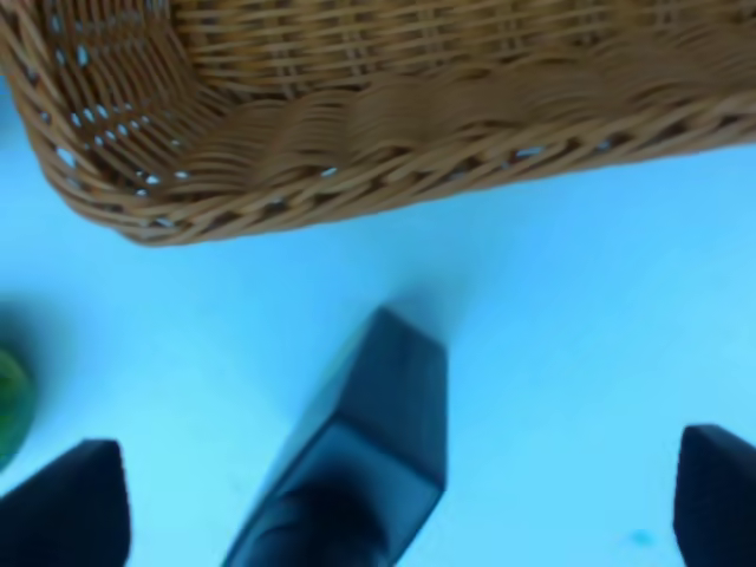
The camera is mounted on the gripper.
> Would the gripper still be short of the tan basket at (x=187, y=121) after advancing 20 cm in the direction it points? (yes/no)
No.
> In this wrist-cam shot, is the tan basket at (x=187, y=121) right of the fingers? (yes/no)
No.
